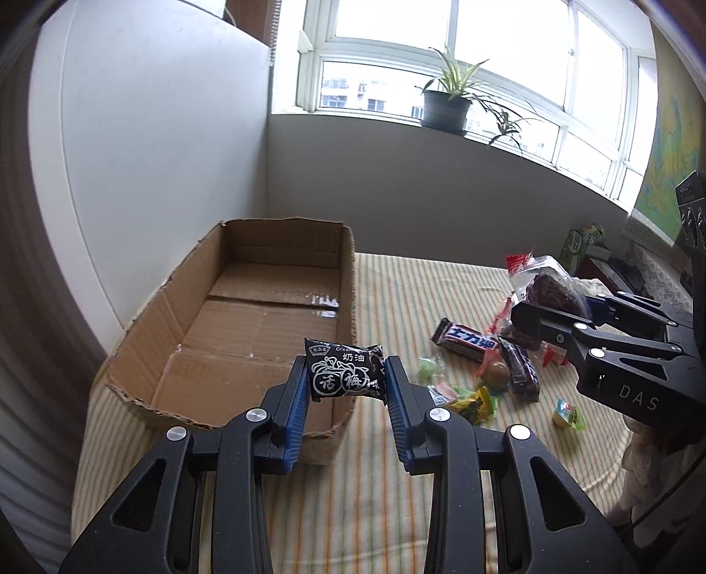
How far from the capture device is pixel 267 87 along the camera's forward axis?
1.755ft

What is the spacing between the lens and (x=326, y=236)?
0.328 m

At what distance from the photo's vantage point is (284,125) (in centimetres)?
61.4

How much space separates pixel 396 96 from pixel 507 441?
156.0cm

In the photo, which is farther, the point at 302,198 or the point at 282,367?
the point at 302,198

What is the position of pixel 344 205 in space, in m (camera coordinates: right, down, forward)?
(-0.011, -0.256, 0.758)

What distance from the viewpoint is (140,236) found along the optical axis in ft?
0.769

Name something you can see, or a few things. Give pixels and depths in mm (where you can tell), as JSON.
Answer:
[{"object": "plant pot", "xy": [443, 113], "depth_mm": 597}, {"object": "open cardboard box", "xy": [189, 282], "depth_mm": 245}, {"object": "jelly cup", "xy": [569, 412]}, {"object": "small black candy packet", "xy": [344, 375], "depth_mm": 105}, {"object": "striped tablecloth", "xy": [397, 286], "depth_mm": 337}]

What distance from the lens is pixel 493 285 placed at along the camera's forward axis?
36.5 centimetres

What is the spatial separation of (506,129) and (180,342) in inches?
28.71

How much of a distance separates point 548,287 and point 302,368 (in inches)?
5.39

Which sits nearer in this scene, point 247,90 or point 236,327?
point 236,327

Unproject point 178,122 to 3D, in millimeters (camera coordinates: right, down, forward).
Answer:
(-222, -224, 251)

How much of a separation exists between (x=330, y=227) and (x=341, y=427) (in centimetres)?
24.3

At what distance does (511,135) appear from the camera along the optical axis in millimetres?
484

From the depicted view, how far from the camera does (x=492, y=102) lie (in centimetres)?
51.0

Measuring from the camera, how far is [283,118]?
60.2 centimetres

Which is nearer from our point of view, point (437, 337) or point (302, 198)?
point (437, 337)
